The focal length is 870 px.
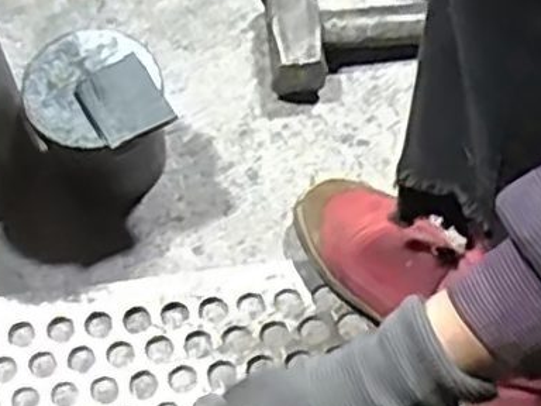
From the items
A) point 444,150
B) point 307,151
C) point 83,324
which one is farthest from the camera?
point 307,151

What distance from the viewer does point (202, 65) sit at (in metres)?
0.691

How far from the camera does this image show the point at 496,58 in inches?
15.73

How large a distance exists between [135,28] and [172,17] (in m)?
0.031

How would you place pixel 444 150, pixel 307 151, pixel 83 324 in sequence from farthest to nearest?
1. pixel 307 151
2. pixel 83 324
3. pixel 444 150

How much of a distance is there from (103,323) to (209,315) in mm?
73

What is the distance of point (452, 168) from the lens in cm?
46.7

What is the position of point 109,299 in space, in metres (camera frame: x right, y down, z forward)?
(-0.113, 0.067, 0.598)

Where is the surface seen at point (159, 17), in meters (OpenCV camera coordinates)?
(-0.089, -0.147, 0.707)

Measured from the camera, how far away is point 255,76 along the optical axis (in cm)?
69.4

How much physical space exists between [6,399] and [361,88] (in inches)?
13.90

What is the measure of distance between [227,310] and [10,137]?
18.7cm

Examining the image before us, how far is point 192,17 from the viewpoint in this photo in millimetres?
712

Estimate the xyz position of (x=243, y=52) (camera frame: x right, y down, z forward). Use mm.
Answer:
(-22, -118, 701)

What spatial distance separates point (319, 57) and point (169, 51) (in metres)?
0.121

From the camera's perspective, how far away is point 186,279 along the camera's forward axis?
1.998 feet

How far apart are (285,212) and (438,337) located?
0.941ft

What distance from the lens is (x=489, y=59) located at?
402mm

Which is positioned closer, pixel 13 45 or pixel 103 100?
pixel 103 100

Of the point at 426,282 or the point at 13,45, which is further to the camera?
the point at 13,45

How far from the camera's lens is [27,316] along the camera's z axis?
0.592 meters

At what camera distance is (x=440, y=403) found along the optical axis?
367 millimetres
